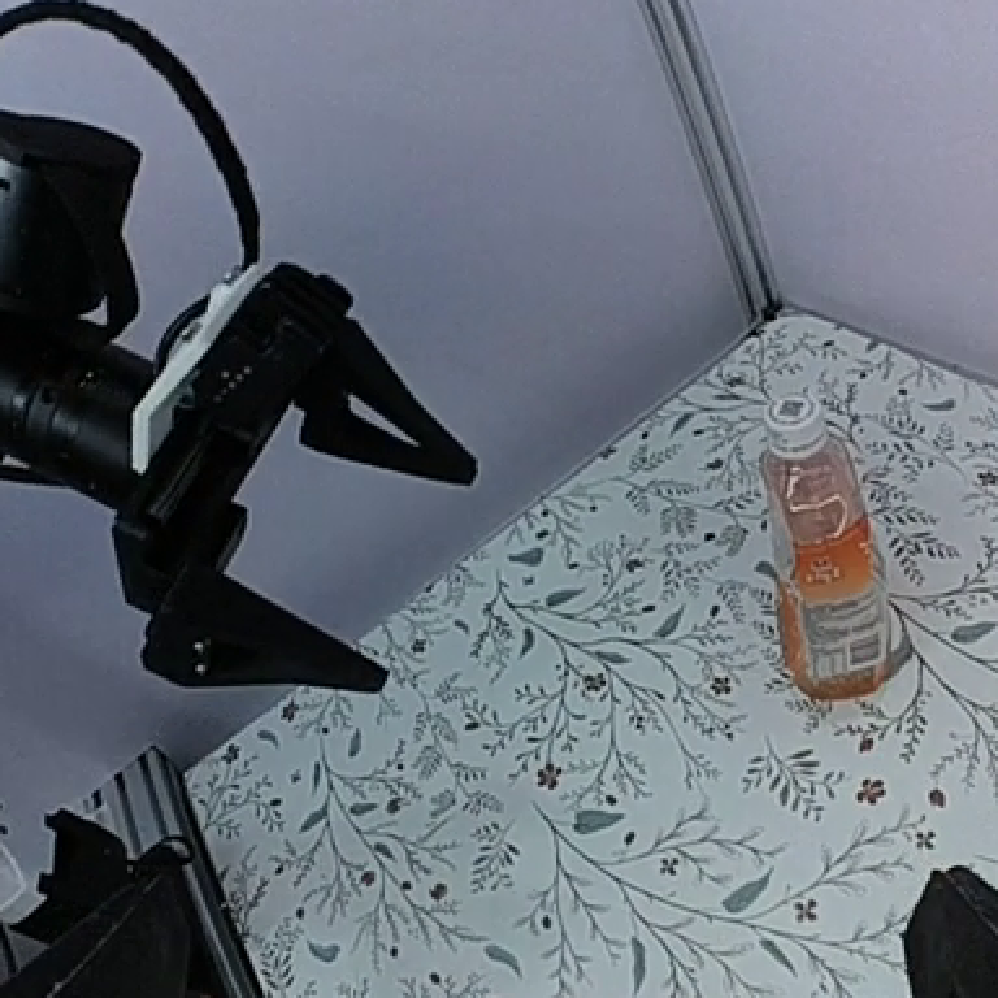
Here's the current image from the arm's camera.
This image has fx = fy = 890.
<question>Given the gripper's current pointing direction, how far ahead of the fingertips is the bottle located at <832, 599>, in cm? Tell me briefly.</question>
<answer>30.3 centimeters from the fingertips.</answer>
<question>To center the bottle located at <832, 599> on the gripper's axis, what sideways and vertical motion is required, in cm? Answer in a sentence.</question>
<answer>Move 15.2 centimeters right and 14.9 centimeters down.</answer>
